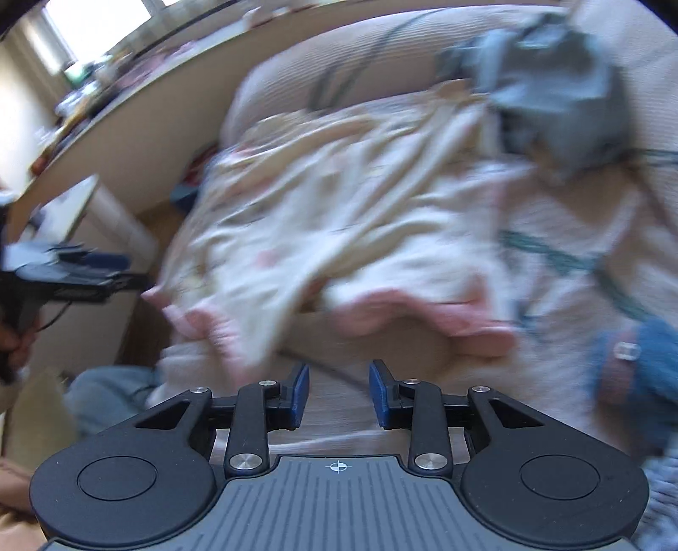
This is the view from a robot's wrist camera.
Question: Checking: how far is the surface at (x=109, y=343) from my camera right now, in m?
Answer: 0.545

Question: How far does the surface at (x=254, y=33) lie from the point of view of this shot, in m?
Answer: 0.577

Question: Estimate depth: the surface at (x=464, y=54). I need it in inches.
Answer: 13.8

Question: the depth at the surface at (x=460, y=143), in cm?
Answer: 29.1

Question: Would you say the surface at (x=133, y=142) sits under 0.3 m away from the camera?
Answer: No.

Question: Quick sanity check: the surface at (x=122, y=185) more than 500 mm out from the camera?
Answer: Yes.

